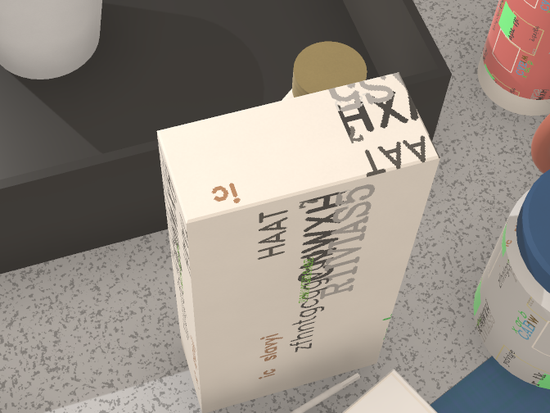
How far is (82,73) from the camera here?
579 millimetres

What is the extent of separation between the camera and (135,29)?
0.597 metres

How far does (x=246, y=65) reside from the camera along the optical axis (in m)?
0.586

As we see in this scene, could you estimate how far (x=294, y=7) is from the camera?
0.609 m

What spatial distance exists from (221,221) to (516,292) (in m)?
0.170

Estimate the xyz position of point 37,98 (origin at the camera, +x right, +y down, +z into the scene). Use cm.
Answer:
(-13.4, -6.1, 56.9)

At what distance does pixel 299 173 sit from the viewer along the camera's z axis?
1.101 ft

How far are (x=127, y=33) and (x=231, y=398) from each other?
23.6 centimetres

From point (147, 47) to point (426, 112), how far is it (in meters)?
0.173

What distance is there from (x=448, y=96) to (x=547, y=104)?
0.178 feet

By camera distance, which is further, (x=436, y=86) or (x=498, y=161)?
(x=498, y=161)

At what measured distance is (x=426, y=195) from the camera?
0.362 meters

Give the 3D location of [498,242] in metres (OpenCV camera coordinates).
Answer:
(0.102, 0.016, 0.465)

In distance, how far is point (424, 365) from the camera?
49.7cm

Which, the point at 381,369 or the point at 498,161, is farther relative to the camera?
the point at 498,161

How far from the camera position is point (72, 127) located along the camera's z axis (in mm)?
560
